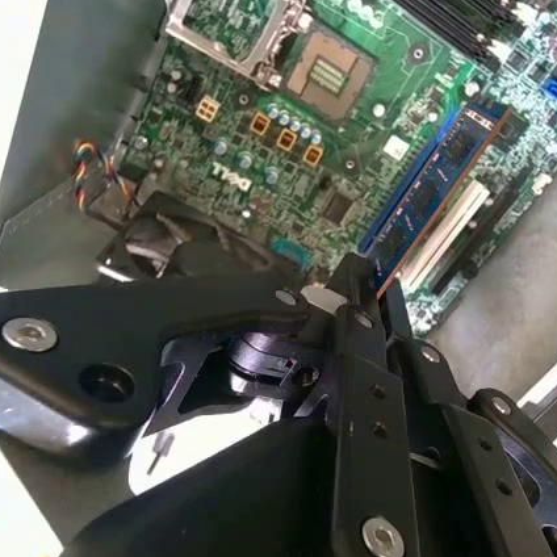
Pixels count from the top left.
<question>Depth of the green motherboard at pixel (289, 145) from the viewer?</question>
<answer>around 31.8 cm</answer>
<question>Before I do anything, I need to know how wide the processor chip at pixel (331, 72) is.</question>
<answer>around 4.0 cm</answer>
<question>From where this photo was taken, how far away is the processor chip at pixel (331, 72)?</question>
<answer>around 30.3 cm</answer>
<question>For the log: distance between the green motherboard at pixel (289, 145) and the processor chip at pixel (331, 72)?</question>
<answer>around 4.8 cm</answer>
